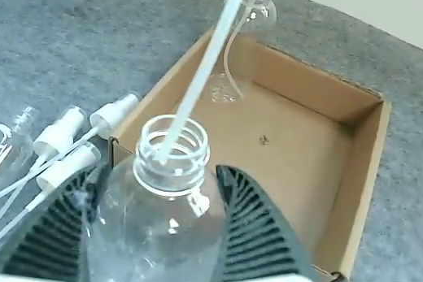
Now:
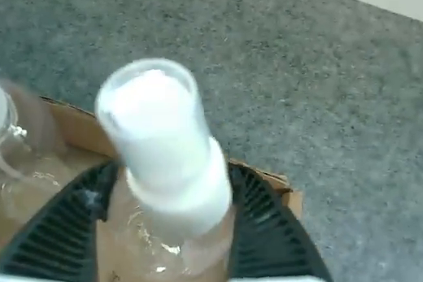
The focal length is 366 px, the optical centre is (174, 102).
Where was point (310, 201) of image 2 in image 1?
[390, 139]
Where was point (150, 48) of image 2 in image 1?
[287, 45]
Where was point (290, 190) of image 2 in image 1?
[383, 102]
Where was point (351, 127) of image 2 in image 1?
[420, 110]
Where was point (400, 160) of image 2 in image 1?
out of view
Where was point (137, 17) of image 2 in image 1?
[280, 29]
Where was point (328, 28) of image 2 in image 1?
[405, 59]
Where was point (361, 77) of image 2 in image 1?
out of view
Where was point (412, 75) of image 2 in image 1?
out of view
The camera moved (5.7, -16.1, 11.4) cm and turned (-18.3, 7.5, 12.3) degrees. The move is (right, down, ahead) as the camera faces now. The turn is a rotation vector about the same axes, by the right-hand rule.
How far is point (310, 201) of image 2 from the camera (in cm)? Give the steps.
In image 1: (390, 139)
Lens distortion: small
With the camera's turn undone = (390, 139) rotated by (18.3, -7.5, -12.3) degrees = (327, -18)
Shift in y = -18 − 201 = -219 px
Pixels from centre = -18 − 102 = -120 px
Depth = (focal length × move down − pixels from centre × move ahead) / shift = (366 × (-16.1) − (-120) × 11.4) / (-219) = (-5892.6 − (-1368)) / (-219) = -4524.6 / (-219) = 20.7 cm
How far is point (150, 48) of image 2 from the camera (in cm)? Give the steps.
In image 1: (287, 45)
Lens distortion: small
With the camera's turn undone = (287, 45) rotated by (18.3, -7.5, -12.3) degrees = (217, -102)
Shift in y = -102 − 48 = -150 px
Pixels from centre = -102 − 102 = -204 px
Depth = (focal length × move down − pixels from centre × move ahead) / shift = (366 × (-16.1) − (-204) × 11.4) / (-150) = (-5892.6 − (-2325.6)) / (-150) = -3567 / (-150) = 23.8 cm
